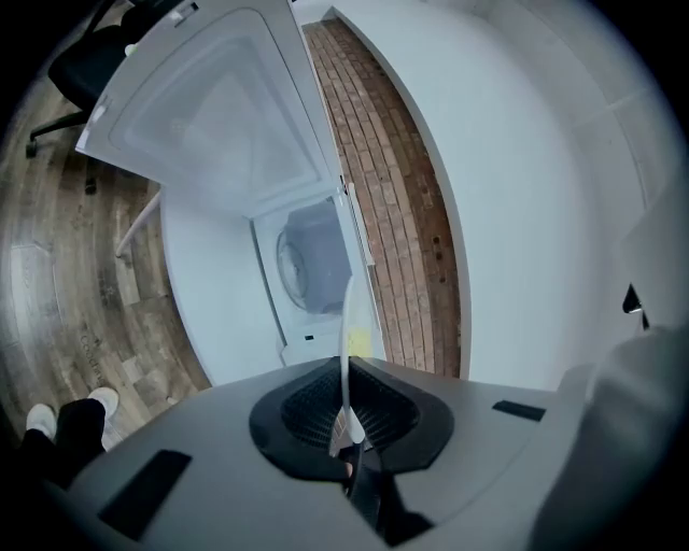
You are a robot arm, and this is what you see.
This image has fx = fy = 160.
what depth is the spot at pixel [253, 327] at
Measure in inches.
12.2in
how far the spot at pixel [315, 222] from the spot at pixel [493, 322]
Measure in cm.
89.8cm
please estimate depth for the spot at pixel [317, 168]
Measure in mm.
254mm
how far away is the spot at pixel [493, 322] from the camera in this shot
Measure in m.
0.595m
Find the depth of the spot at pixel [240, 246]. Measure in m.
0.325m
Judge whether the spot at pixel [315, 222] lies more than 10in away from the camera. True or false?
true
